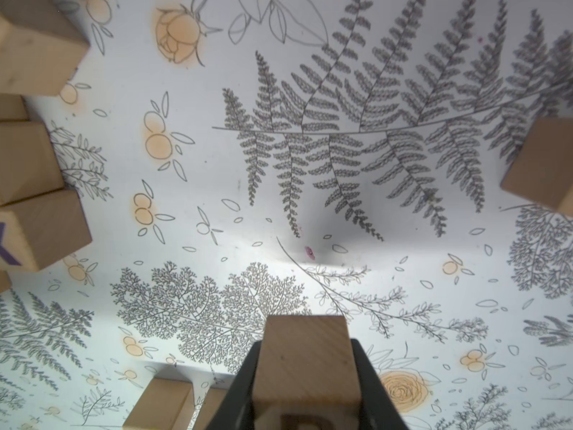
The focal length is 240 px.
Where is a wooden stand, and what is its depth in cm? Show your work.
Pixel: (307, 391)
Edge pixels: (255, 372), (356, 372)
Size in pixels = 356 - 255 = 101 px
Physical size ~ 3.2 cm
Distance from the camera = focal length * physical size / size in pixels = 240 * 3.2 / 101 = 7.6 cm
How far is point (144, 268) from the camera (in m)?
0.14
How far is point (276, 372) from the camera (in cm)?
7.5
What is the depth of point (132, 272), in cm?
14.0
